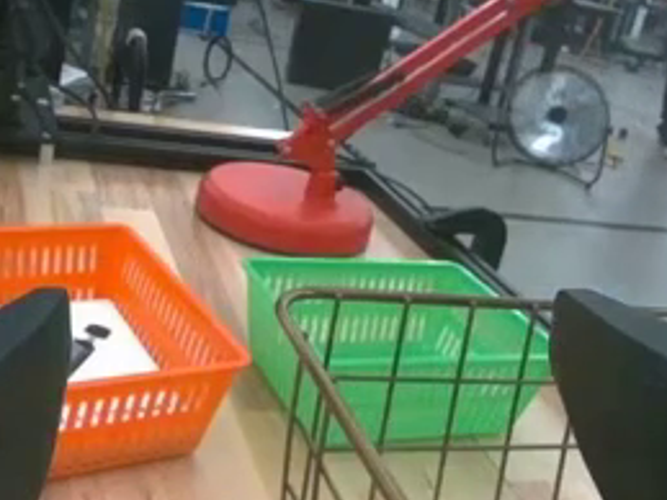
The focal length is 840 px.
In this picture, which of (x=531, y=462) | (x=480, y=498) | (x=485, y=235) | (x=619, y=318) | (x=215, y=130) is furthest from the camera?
(x=215, y=130)

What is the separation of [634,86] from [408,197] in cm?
466.6

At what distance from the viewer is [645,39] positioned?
4.898 metres

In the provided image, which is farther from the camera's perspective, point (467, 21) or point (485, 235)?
point (485, 235)

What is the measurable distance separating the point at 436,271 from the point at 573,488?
140mm

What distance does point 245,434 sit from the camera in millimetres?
425

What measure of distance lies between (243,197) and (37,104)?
20.8 cm

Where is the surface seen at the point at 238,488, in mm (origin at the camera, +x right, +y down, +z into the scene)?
(-44, 107, 387)

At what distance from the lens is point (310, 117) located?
26.77 inches

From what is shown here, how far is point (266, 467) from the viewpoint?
1.333 feet

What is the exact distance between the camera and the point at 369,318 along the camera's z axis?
50.5 cm

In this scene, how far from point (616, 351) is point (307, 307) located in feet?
1.264

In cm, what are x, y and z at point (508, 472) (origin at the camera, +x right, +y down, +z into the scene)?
(8.8, 11.3, 45.5)

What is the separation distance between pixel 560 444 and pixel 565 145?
13.796 ft

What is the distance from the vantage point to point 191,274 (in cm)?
57.9

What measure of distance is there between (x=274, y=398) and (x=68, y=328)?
0.365 m

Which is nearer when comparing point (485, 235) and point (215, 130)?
point (485, 235)

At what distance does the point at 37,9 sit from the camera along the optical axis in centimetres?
65.8

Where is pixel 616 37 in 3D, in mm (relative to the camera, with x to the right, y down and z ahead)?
(1592, -1213, 4863)

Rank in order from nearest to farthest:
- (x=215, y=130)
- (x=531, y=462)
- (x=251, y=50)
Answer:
(x=531, y=462) < (x=215, y=130) < (x=251, y=50)

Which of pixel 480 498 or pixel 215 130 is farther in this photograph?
pixel 215 130

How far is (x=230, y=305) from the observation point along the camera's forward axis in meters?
0.549

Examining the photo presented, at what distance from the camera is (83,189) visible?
674 millimetres
